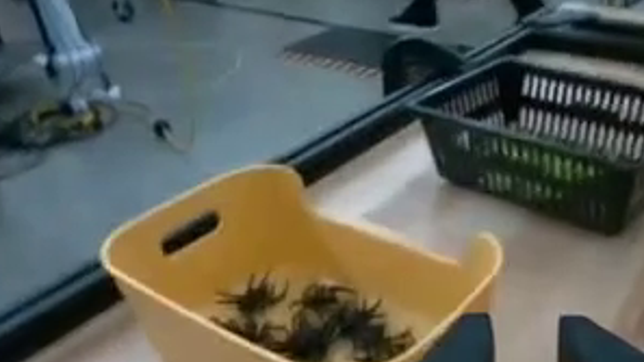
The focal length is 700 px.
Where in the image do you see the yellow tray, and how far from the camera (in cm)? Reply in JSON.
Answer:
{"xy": [295, 315], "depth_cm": 33.5}

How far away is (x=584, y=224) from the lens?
0.378 meters

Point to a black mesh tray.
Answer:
(556, 141)

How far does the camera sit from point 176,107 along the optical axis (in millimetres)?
2997

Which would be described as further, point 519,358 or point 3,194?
point 3,194

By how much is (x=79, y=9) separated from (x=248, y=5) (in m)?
0.990

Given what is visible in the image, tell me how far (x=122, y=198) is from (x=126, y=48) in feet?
5.277

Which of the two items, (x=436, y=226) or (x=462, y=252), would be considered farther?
(x=436, y=226)

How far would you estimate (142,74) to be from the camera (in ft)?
11.147

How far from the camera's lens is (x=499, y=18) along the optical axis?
3630 mm

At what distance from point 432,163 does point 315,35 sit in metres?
3.290

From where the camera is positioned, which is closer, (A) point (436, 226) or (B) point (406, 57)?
(A) point (436, 226)

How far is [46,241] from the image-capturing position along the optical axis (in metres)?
2.162

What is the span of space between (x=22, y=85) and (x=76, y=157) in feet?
2.765

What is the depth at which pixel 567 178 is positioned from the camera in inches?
14.52

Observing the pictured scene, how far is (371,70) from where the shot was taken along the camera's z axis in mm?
3136

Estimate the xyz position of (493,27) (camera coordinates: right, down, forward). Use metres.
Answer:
(0.860, -0.774, 3.477)

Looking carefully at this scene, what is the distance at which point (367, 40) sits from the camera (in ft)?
11.601

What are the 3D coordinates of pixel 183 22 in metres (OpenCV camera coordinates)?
(-0.721, -0.850, 4.075)
